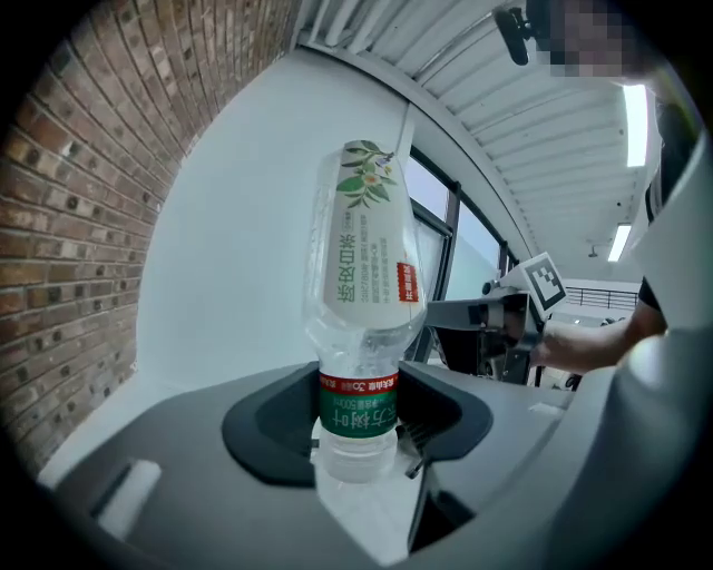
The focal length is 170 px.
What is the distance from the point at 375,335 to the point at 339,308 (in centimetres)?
1.9

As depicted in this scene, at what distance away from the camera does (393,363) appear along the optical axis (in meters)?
0.076

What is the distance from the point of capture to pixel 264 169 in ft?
2.213

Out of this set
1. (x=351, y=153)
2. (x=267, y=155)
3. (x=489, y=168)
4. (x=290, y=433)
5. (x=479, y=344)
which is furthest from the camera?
(x=489, y=168)

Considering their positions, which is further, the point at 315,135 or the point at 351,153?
the point at 315,135

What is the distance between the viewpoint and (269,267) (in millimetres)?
713

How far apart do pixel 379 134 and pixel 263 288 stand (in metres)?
1.228

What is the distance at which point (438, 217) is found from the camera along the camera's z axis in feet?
4.911

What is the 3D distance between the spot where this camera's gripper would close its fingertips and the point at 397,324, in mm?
54

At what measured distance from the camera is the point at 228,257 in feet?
2.083

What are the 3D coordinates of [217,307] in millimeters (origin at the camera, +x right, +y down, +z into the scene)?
(-604, 112, 615)

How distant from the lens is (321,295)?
2.88 inches

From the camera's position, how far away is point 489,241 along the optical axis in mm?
2202

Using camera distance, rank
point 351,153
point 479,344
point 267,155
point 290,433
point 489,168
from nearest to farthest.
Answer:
point 290,433, point 351,153, point 479,344, point 267,155, point 489,168

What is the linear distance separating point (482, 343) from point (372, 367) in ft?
0.572

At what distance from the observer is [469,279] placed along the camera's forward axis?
6.269 feet

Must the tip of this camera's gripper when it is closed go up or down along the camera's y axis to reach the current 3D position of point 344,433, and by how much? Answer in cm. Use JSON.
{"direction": "down", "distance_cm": 2.0}

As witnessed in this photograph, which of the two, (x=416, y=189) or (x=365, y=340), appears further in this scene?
(x=416, y=189)

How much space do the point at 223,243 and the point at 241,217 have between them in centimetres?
14.0

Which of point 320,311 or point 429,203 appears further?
point 429,203

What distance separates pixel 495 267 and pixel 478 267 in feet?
2.209

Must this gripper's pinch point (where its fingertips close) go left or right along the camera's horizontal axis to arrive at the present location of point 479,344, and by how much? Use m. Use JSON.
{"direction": "right", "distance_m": 0.141}

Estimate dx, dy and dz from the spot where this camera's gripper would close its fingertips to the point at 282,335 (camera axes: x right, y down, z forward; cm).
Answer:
(-35.2, 19.9, 62.9)

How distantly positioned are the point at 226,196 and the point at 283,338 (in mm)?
721

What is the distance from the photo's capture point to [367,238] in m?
0.077

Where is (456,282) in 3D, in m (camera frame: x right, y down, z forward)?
(1.164, -0.002, 1.769)

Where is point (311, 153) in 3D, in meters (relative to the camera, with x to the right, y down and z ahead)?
(-0.238, -0.704, 0.764)
